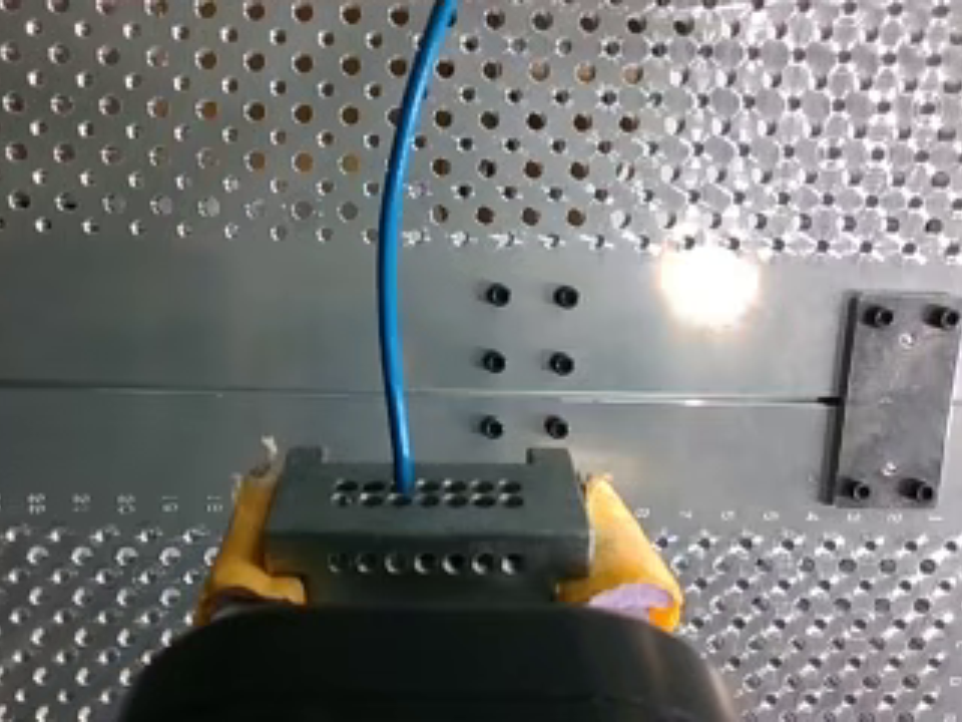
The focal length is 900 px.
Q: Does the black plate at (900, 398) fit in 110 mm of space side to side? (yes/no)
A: Yes
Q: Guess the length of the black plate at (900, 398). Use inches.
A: Approx. 3.8 in
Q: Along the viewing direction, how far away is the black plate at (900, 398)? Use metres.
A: Approx. 0.414 m
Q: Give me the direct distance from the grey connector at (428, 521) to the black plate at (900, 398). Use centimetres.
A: Approx. 37.3 cm
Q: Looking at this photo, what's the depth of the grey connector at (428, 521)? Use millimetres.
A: Approx. 113 mm
